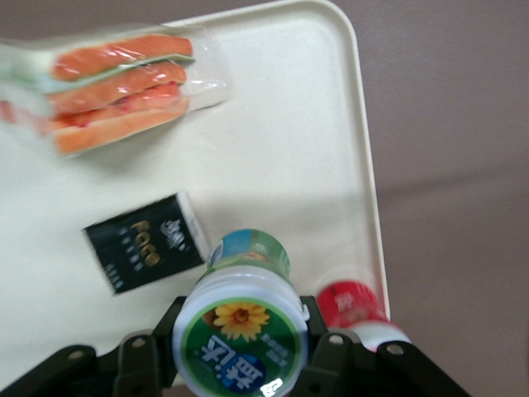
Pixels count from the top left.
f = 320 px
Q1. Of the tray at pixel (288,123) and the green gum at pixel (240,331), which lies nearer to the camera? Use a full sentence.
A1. Comparing how far the tray at pixel (288,123) and the green gum at pixel (240,331) are from the camera, the nearer is the green gum.

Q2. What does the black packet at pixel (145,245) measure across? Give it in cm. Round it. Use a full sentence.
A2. To grasp the black packet at pixel (145,245), the gripper must open about 7 cm.

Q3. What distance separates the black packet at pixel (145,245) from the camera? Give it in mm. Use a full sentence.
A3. The z-distance from the camera to the black packet at pixel (145,245) is 228 mm.

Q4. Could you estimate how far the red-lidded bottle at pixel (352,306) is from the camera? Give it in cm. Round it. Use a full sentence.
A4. In camera coordinates, the red-lidded bottle at pixel (352,306) has a depth of 22 cm.

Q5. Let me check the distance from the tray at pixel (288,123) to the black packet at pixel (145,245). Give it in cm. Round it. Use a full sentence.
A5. The tray at pixel (288,123) and the black packet at pixel (145,245) sit about 14 cm from each other.

